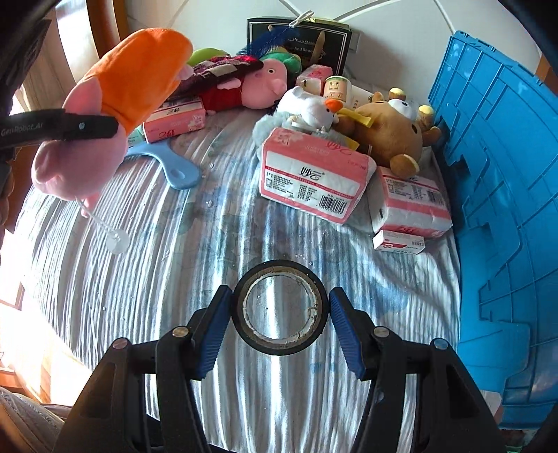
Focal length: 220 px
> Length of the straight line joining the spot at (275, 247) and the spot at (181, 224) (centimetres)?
12.4
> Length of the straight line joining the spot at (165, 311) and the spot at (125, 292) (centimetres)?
6.2
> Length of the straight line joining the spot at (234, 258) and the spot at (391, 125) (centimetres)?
27.0
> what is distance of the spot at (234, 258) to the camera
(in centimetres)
24.3
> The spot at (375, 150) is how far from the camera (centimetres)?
26.2
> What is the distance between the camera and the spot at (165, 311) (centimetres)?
20.0
